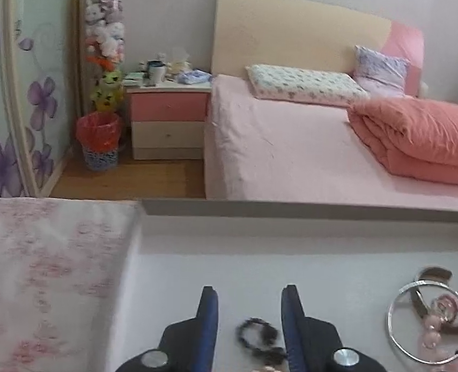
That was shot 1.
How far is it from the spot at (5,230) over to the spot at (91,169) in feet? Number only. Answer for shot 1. 5.5
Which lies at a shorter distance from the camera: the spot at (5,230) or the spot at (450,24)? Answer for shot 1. spot at (5,230)
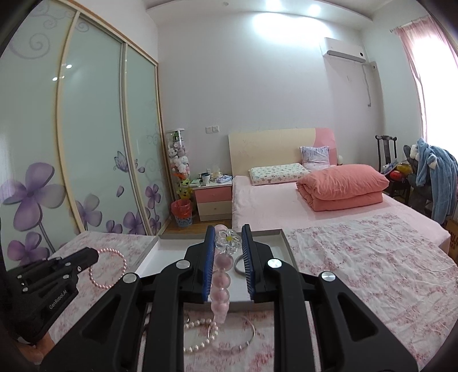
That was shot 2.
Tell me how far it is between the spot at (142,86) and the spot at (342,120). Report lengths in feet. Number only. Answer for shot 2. 9.0
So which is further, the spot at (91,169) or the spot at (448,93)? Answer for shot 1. spot at (448,93)
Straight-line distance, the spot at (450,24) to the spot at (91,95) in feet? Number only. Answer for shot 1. 8.7
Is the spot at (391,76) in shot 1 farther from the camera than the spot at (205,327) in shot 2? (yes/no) yes
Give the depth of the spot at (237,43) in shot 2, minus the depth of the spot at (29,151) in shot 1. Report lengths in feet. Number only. 1.7
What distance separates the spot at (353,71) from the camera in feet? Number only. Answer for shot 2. 6.1
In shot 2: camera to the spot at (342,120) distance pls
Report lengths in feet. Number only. 6.9
